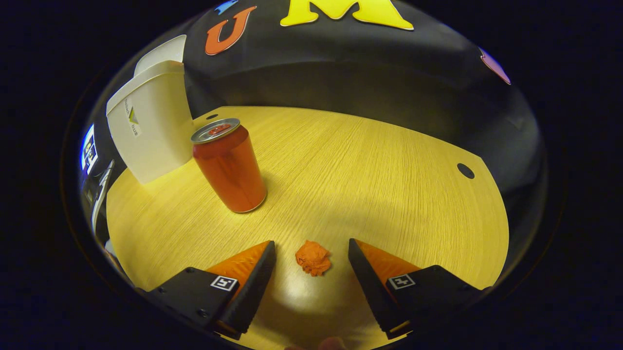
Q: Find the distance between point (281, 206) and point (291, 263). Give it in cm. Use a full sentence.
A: The distance from point (281, 206) to point (291, 263) is 7.7 centimetres.
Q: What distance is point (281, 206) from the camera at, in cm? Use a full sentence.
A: The depth at point (281, 206) is 18.1 centimetres.
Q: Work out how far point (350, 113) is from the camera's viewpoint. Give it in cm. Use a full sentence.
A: Measured from the camera, point (350, 113) is 39.4 centimetres away.
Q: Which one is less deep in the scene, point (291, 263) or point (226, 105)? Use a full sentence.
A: Weighing point (291, 263) against point (226, 105) for camera distance, the nearer is point (291, 263).
